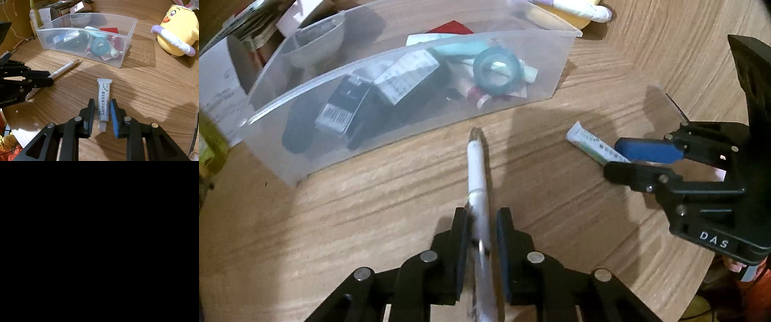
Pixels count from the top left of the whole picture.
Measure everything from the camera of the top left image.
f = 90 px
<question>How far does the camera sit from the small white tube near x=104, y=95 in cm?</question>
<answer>13.1</answer>
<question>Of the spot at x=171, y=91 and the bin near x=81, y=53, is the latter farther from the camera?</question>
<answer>yep</answer>
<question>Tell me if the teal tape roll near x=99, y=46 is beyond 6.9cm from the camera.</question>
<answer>yep</answer>
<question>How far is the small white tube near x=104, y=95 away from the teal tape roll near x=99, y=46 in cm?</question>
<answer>8.9</answer>
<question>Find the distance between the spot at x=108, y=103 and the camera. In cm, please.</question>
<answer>12.5</answer>
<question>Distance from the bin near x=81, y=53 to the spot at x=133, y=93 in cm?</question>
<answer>13.9</answer>
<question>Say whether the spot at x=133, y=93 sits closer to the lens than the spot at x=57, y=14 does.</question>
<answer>yep</answer>
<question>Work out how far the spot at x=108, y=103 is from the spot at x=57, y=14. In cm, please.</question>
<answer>40.5</answer>
